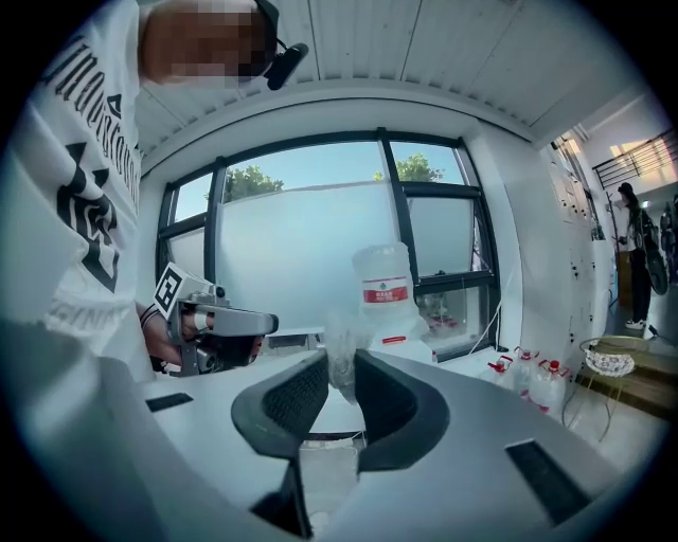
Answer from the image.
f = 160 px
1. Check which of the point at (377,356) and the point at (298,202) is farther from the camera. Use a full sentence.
Of the point at (377,356) and the point at (298,202), the camera is farther from the point at (298,202).
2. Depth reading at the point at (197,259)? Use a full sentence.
The point at (197,259) lies at roughly 1.3 metres from the camera.
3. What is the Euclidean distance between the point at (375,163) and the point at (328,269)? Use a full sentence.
A string stretched from the point at (375,163) to the point at (328,269) would measure 1.1 metres.
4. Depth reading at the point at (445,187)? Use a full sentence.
Measured from the camera, the point at (445,187) is 1.2 metres away.
